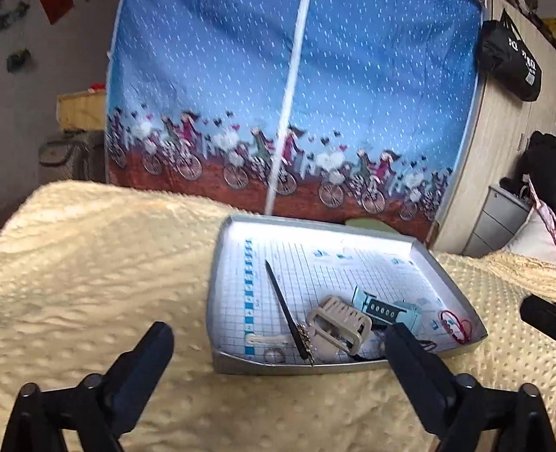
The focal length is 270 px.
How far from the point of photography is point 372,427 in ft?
0.57

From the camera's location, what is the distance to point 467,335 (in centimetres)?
28.5

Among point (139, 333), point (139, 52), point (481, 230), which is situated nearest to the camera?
point (139, 333)

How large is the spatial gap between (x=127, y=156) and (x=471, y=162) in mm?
1549

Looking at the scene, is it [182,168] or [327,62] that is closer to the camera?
[327,62]

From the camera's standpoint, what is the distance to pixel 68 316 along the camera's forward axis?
0.579 ft

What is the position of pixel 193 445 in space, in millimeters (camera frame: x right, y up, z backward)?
(-60, -149, -129)

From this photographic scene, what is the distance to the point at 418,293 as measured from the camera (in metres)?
0.36

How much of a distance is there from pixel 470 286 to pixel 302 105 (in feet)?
2.50

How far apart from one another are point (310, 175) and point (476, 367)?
82.7 centimetres

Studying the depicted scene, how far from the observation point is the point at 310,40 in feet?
2.49

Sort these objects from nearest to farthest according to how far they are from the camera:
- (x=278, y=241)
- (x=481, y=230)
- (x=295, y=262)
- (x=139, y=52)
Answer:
(x=295, y=262)
(x=278, y=241)
(x=139, y=52)
(x=481, y=230)

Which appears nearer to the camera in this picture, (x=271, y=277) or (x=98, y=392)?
(x=98, y=392)

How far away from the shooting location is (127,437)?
0.375 ft

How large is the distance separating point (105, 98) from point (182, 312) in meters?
1.31

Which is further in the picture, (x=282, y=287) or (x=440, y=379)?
(x=282, y=287)

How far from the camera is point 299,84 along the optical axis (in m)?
0.84

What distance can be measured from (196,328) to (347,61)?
0.94 m

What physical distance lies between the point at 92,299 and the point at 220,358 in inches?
5.61

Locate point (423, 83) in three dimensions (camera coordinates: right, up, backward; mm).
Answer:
(545, 559, -799)

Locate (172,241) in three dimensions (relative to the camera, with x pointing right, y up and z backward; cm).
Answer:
(-14.5, -1.9, -34.5)

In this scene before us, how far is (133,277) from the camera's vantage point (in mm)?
260

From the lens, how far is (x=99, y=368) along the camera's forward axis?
15.2 centimetres
